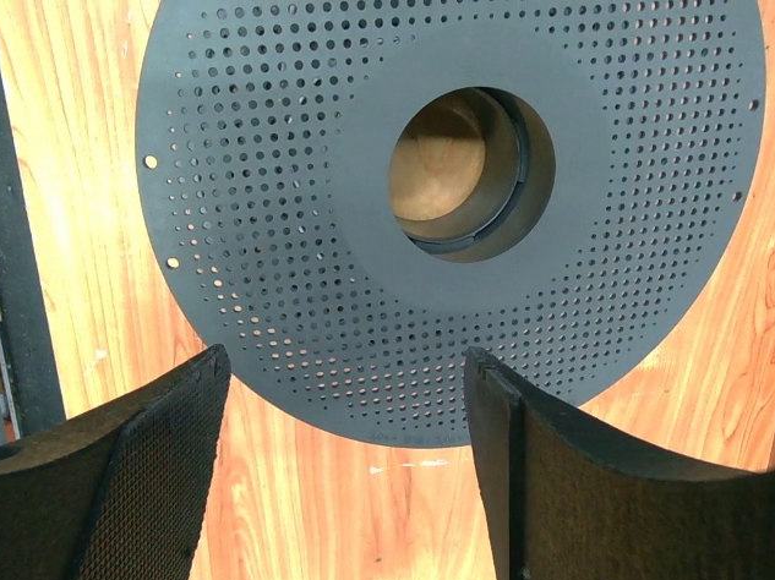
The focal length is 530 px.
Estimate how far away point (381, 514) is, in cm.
29.3
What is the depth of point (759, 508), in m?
0.04
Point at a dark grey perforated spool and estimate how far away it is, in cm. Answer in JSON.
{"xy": [284, 86], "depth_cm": 14.8}
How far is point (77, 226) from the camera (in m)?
0.21
